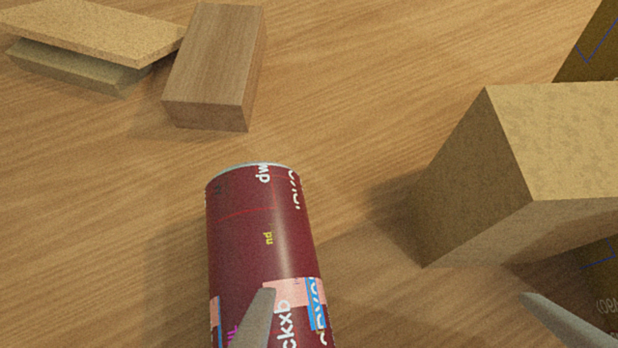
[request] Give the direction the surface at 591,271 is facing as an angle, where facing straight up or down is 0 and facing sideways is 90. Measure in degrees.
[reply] About 75°
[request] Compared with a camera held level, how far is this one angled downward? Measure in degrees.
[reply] About 62°
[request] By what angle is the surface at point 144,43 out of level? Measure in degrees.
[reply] About 21°
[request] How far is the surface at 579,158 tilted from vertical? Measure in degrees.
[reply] About 90°
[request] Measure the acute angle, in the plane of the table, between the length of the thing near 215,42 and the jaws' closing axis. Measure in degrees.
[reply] About 87°
